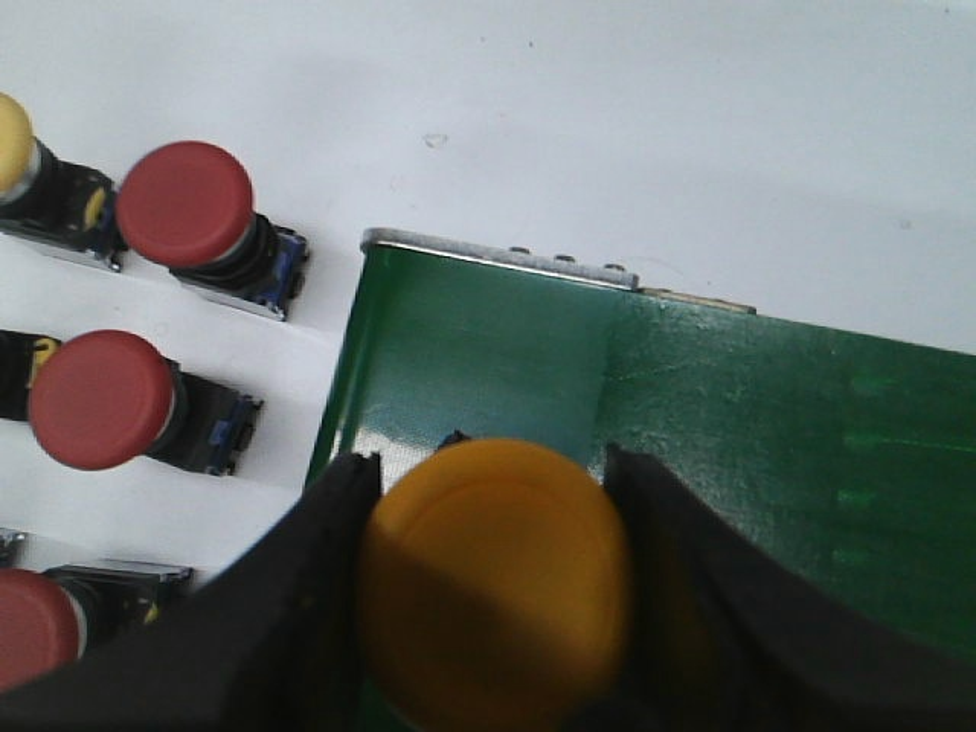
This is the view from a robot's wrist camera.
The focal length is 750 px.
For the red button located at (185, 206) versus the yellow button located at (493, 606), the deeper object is the red button.
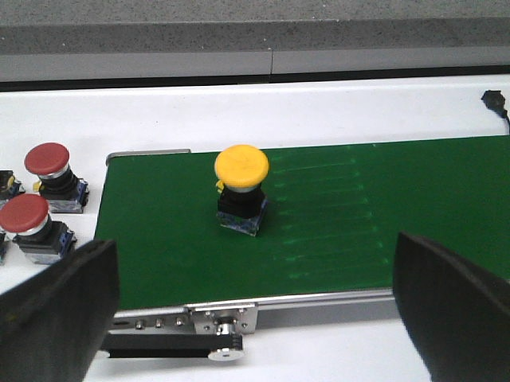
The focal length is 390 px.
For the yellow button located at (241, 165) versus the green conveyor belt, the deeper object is the green conveyor belt.
